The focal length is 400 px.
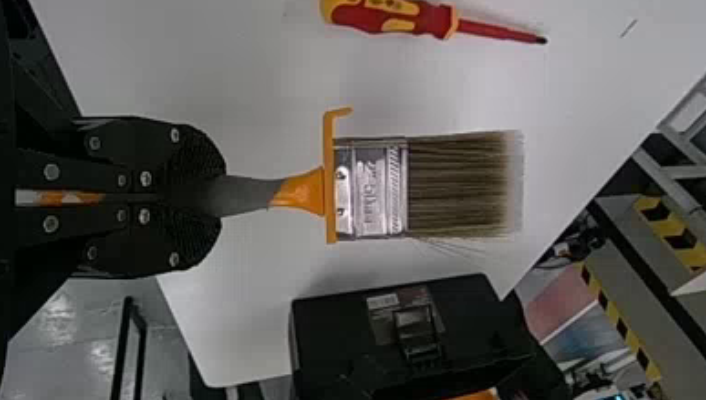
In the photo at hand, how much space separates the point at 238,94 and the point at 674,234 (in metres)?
2.56

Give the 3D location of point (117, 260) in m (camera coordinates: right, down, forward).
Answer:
(-0.079, 0.020, 0.131)

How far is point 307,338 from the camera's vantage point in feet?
1.79

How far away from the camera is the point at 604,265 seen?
2493 millimetres

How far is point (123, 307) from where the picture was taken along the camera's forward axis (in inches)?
71.99

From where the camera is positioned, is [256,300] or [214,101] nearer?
[214,101]

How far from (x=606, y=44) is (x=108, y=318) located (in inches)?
89.51

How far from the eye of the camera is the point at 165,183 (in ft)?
0.48

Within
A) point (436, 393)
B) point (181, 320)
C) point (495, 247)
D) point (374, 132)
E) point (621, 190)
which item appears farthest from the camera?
point (621, 190)

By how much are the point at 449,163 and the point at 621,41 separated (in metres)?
0.29

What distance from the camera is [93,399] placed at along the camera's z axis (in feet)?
8.53

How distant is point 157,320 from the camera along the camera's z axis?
2.07 meters

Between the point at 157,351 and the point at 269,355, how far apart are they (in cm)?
197.5

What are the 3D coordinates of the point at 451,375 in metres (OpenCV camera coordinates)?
(0.175, 0.312, 0.705)

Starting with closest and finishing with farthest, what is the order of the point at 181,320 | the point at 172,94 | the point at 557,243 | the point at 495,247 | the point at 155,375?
the point at 172,94 < the point at 181,320 < the point at 495,247 < the point at 557,243 < the point at 155,375

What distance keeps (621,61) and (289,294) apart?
0.49 m

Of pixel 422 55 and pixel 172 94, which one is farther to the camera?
pixel 422 55

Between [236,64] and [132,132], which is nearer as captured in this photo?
[132,132]

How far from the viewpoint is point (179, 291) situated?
50.1 cm

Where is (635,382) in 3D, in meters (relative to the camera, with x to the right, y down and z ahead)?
(4.570, 2.956, 6.434)

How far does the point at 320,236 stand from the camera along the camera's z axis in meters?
0.48

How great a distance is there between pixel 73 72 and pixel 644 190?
8.578 feet

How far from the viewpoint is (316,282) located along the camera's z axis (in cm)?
56.9
